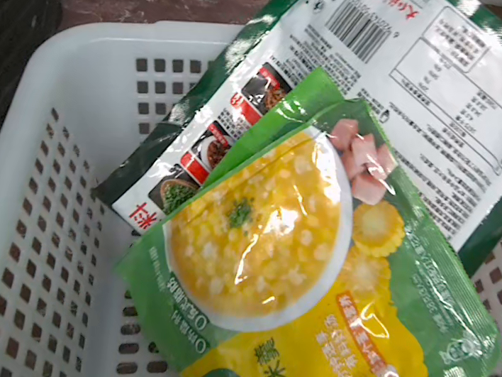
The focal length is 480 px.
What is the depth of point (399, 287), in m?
0.21
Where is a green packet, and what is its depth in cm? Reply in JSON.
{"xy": [303, 295], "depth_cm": 21.7}
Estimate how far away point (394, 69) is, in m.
0.23
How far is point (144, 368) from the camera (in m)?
0.25
